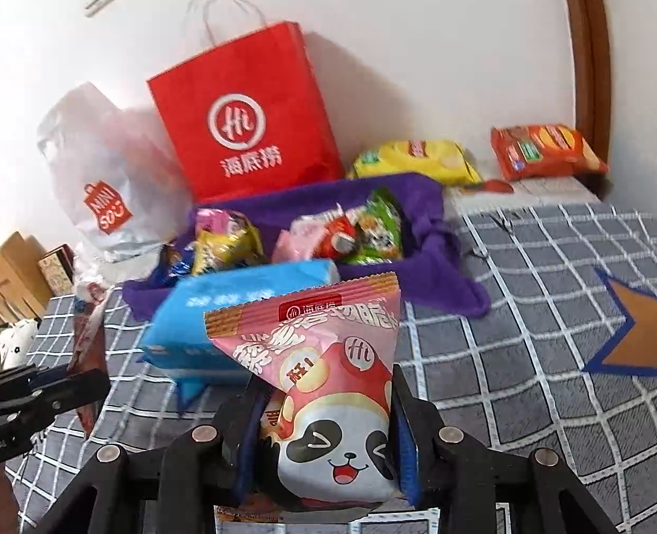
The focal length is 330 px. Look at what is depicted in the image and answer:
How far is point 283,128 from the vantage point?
1.371ft

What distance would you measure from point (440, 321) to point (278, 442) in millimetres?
198

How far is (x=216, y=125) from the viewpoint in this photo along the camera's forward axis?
42.3 cm

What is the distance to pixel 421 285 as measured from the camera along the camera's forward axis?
0.260 meters

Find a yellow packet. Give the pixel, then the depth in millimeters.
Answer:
(417, 158), 446 millimeters

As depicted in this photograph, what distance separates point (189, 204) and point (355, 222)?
338mm

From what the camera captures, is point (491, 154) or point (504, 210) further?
point (491, 154)

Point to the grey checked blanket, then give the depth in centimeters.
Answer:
(534,299), 23.3 centimeters

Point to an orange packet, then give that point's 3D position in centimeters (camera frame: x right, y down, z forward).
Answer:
[544,151], at (33.2, -18.6, 40.4)

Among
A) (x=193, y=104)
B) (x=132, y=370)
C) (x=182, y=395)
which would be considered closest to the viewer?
(x=182, y=395)

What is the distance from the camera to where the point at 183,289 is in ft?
0.885

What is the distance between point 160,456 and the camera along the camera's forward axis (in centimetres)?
6.9

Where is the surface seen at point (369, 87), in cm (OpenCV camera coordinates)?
(6.5, -28.9, 46.8)

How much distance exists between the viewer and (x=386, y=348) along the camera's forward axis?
99 millimetres

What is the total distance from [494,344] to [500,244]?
12.7 cm

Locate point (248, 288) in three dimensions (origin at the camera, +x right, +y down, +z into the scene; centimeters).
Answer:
(-6.1, 1.6, 24.5)

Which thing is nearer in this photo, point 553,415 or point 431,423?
point 431,423

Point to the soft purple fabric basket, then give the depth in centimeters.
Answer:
(422,225), 29.7 centimeters

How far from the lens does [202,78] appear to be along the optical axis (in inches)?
14.77

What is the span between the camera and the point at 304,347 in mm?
96

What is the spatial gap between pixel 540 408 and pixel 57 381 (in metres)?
0.292
